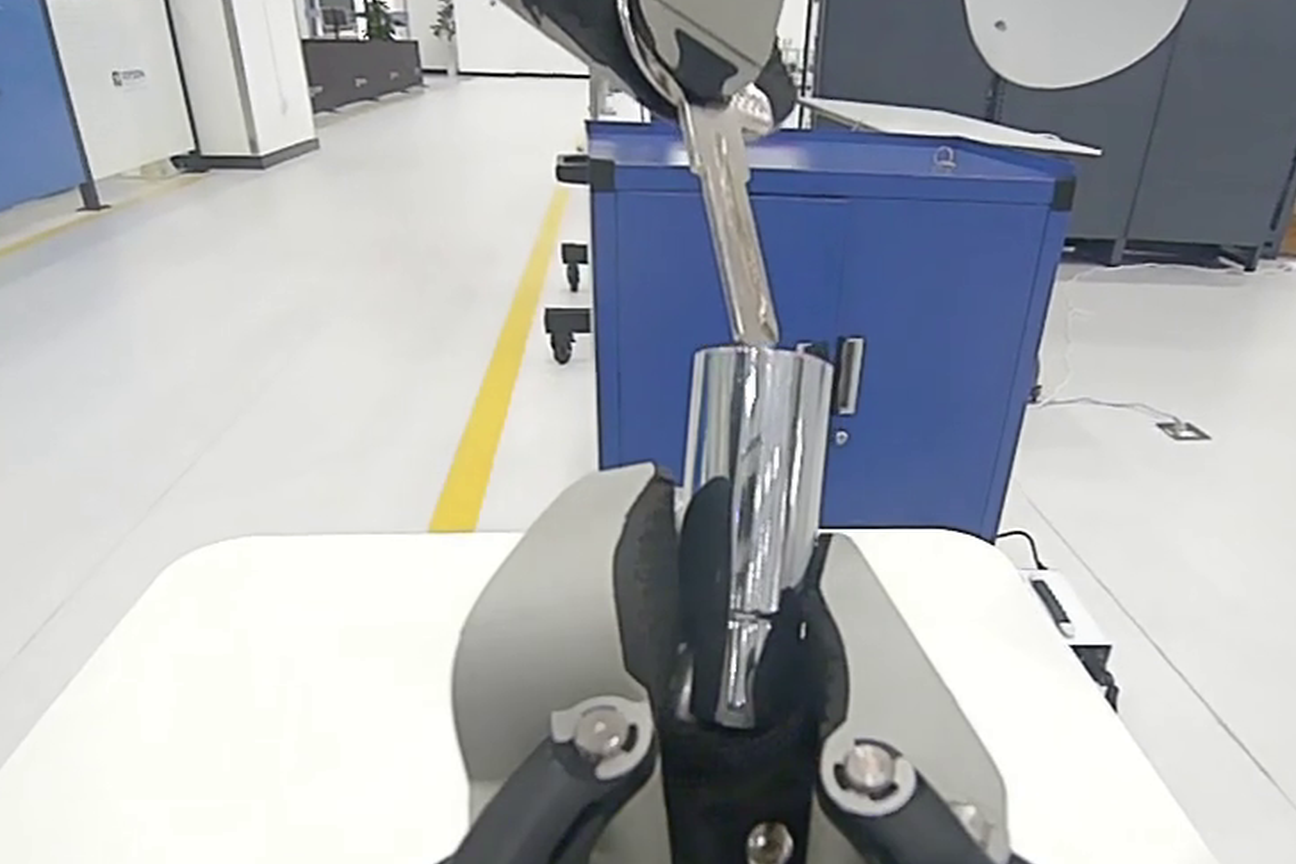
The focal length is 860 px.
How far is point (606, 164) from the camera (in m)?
1.012
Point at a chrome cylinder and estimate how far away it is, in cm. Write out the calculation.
Position in the image: (758, 403)
Edges: (732, 726), (766, 348)
Apparent size = sqrt((766 - 732)^2 + (726 - 348)^2) = 380 px
Physical size: about 5.0 cm
Depth = focal length * physical size / apparent size = 860 * 5.0 / 380 = 11.3 cm
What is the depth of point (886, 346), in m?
1.178
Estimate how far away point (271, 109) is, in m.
5.267
